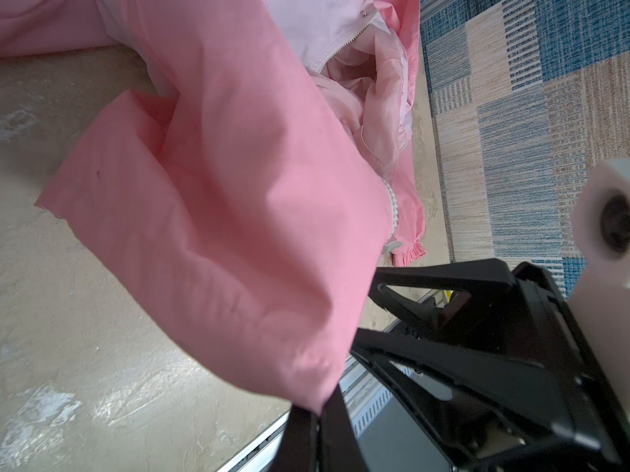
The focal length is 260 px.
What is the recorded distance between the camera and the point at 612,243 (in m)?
0.091

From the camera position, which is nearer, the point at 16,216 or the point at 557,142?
the point at 16,216

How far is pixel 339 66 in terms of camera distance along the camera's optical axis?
0.450m

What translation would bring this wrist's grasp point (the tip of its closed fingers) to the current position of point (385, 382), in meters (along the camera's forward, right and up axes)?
(0.037, 0.034, -0.020)

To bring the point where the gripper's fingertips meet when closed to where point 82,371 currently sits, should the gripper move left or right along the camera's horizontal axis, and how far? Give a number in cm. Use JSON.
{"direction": "left", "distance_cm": 20.3}

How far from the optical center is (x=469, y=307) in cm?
15.0

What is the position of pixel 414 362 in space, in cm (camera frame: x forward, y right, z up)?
(11.5, 4.3, -5.1)

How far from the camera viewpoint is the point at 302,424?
2.64 inches

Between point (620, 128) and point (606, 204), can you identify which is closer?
point (606, 204)

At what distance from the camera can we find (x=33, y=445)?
0.218 meters

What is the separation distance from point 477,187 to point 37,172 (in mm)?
881

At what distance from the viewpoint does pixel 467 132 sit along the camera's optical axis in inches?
29.39

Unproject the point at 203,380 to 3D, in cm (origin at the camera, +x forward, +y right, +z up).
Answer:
(30.4, -12.5, -15.2)

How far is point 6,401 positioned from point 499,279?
352mm

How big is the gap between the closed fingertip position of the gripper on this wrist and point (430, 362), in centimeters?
5.0

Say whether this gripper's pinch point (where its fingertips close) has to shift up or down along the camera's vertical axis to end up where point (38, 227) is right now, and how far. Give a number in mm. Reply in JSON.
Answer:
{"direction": "up", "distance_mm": 55}

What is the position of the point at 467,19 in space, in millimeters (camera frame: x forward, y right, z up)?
(696, 416, 553)

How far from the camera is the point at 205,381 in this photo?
30.6 centimetres

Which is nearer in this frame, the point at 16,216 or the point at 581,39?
the point at 16,216

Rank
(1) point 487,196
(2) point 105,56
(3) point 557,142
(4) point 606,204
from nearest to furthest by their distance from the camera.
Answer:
1. (4) point 606,204
2. (2) point 105,56
3. (3) point 557,142
4. (1) point 487,196

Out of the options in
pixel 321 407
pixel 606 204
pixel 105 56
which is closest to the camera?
pixel 321 407

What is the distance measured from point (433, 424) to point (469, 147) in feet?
2.629

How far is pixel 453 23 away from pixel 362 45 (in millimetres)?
501

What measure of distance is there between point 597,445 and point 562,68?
0.799m

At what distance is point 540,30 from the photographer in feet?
1.956

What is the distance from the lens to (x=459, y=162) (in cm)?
77.5

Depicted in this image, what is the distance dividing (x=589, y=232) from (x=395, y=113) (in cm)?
36.7
